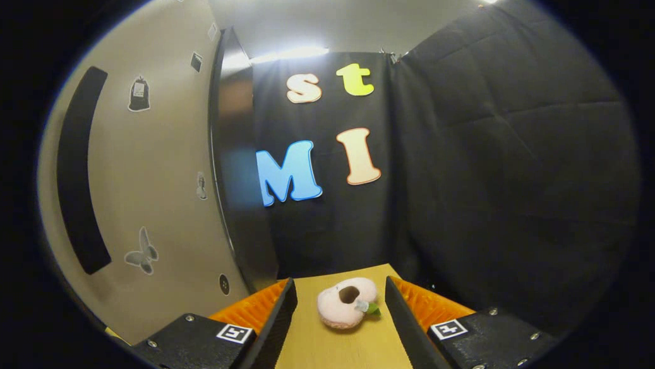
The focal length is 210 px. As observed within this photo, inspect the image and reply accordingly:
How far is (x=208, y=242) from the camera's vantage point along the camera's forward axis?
266 millimetres

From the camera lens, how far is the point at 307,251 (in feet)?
2.67

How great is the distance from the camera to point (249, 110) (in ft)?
1.89

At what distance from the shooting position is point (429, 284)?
76.2 centimetres

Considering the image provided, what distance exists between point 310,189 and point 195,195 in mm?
593

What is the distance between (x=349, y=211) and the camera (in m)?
0.84

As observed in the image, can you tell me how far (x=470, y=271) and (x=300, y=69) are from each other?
1.39m

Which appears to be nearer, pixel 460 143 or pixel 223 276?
pixel 223 276

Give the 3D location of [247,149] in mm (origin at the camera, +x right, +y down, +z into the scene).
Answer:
(-228, -113, 535)

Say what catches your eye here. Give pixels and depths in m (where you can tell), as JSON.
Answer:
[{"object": "door", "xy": [153, 180]}, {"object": "dark handle", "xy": [80, 173]}, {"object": "butterfly sticker", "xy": [143, 253]}, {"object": "table", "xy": [343, 368]}, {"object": "small pink plush toy", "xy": [346, 303], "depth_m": 0.428}]

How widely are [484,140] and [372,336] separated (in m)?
0.76

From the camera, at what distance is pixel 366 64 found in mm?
989

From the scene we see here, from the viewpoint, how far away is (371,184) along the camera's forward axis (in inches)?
33.60

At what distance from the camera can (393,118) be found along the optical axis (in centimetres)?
91.0

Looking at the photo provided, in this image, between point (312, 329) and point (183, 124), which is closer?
point (183, 124)

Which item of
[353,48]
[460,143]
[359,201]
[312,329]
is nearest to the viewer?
[312,329]

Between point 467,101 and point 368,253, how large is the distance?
815 mm

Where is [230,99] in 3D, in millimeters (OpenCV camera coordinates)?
(-231, -230, 402)
